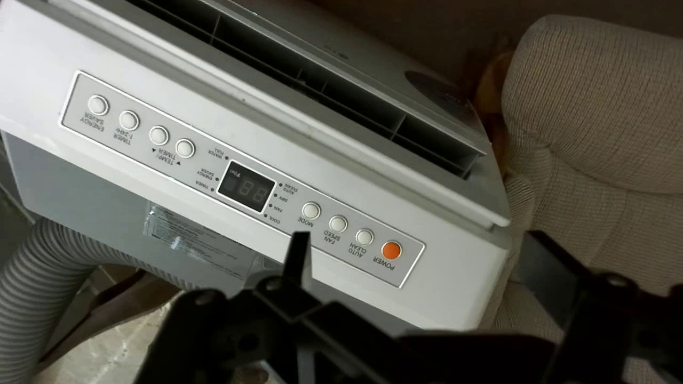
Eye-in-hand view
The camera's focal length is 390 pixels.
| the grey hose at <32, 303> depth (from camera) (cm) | 69.6 |
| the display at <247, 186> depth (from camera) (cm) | 32.5 |
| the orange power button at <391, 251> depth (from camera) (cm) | 33.7 |
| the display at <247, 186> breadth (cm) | 4.0 |
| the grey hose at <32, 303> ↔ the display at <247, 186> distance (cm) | 63.4 |
